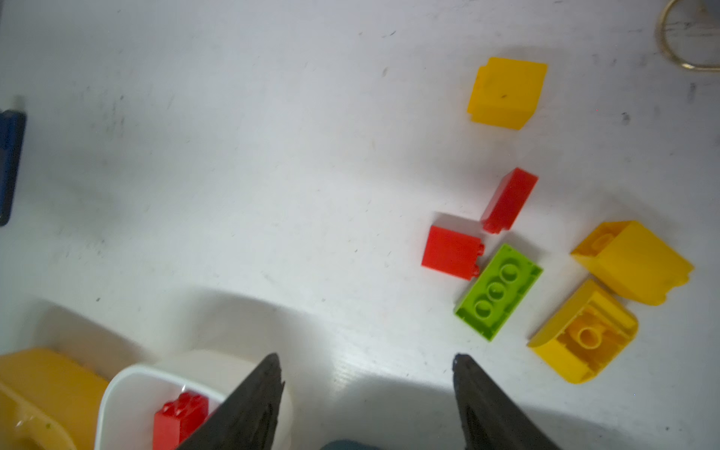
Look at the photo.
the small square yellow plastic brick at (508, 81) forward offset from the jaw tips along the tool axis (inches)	5.2
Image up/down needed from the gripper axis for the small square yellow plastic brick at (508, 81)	up
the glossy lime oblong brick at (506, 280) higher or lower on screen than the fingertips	higher
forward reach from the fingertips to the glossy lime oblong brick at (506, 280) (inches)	3.4
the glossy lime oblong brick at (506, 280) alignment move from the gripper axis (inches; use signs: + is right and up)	[4.2, -1.3]
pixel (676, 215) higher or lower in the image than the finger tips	higher
